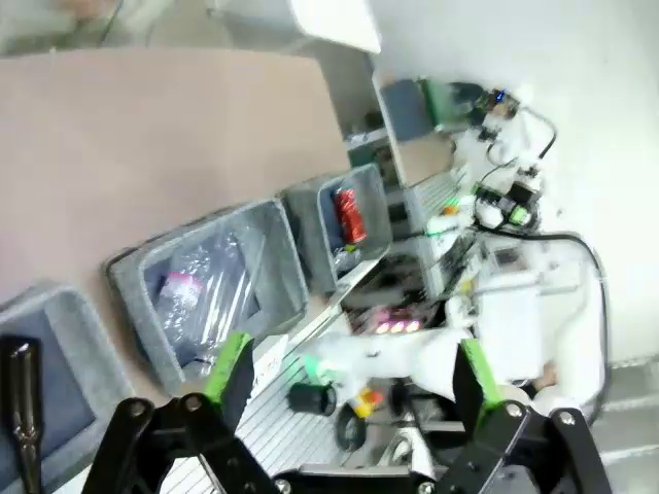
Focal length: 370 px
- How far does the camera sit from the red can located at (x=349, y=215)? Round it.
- Its depth is about 88cm.
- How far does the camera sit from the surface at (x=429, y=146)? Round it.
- Its depth is about 212cm.
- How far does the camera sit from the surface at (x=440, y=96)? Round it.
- Its depth is about 193cm.
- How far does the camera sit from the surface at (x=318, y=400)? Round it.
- Its depth is about 90cm.
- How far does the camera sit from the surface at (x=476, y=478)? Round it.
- Its depth is about 7cm.
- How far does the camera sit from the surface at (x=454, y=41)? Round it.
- Its depth is about 287cm.
